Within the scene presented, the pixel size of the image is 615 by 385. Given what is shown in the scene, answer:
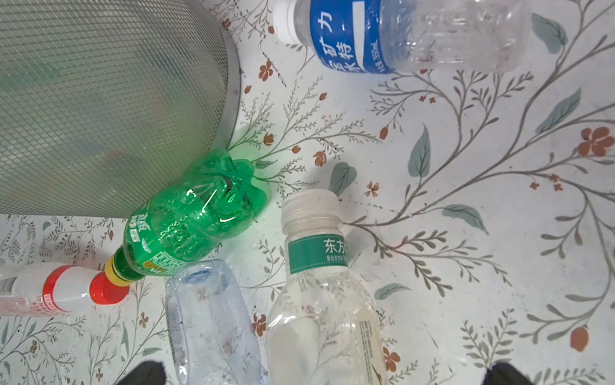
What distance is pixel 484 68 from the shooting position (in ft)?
0.669

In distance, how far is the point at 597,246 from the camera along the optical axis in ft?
0.530

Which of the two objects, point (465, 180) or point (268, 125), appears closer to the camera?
point (465, 180)

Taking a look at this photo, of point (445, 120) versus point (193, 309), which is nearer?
point (445, 120)

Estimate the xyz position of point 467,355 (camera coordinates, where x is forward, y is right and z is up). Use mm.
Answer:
(185, 92, -87)

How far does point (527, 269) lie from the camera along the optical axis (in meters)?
0.176

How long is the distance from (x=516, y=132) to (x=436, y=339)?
12.4cm

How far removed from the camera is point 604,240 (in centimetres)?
16.0

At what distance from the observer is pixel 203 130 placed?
29.0cm

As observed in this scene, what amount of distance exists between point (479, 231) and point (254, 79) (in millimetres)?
226

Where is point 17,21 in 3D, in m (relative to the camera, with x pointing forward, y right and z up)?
(0.180, -0.148, 0.081)

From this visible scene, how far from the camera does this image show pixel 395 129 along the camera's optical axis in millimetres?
230

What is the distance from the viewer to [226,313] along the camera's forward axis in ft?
0.839

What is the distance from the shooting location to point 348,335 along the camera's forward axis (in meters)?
0.179

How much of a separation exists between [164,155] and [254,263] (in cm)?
10.9

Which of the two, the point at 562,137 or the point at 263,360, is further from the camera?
the point at 263,360

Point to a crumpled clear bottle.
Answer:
(218, 366)

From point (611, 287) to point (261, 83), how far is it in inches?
10.97
